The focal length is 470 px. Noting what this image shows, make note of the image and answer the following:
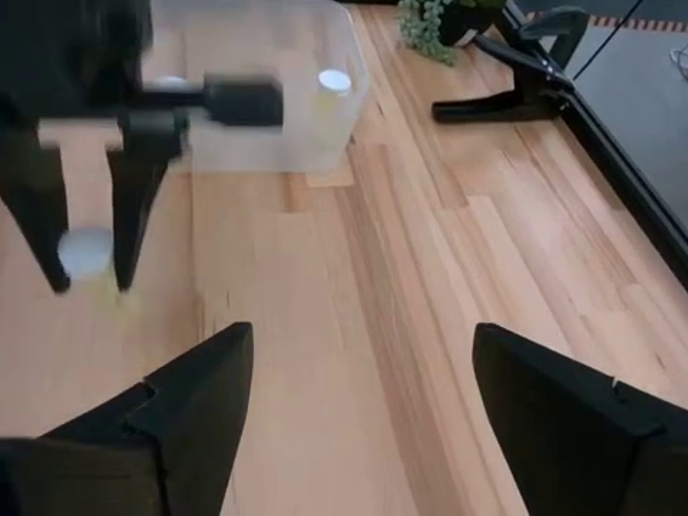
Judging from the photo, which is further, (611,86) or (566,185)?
(611,86)

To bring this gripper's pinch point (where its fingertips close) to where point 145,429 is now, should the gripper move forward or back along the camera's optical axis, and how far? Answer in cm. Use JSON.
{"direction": "back", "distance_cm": 5.1}

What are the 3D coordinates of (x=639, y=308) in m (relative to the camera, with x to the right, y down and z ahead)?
(0.232, 0.040, 0.372)

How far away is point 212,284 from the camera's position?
31.9 centimetres

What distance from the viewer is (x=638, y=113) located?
7.151 feet

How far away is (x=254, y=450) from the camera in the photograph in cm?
26.1

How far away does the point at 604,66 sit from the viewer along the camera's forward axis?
2404mm

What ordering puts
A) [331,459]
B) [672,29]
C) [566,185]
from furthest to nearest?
[672,29] → [566,185] → [331,459]

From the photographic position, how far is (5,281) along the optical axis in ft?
0.96

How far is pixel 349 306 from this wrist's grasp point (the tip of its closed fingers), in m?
0.22

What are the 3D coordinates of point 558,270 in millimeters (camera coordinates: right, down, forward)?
(172, 10, 380)

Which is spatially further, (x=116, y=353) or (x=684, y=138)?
(x=684, y=138)

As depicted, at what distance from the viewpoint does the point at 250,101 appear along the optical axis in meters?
0.20

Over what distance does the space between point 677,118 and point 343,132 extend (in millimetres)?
2471

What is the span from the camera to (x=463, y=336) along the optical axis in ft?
1.08

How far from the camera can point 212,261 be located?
330mm

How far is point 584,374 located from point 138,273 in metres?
0.30

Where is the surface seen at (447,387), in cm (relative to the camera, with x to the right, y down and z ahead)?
(6.7, 8.4, 30.4)

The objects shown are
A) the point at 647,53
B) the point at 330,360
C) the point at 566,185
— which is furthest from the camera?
the point at 647,53

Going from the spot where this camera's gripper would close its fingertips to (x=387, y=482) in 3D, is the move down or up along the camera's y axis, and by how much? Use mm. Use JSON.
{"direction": "down", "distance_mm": 108}

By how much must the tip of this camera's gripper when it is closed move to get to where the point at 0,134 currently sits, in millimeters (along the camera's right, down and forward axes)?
(-144, -69, 71)

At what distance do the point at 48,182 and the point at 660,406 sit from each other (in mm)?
233

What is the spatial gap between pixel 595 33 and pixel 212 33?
2799mm

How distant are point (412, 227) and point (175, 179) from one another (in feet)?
0.64

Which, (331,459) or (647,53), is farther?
(647,53)

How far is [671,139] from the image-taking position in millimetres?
2098

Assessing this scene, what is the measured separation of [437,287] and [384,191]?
0.10 m
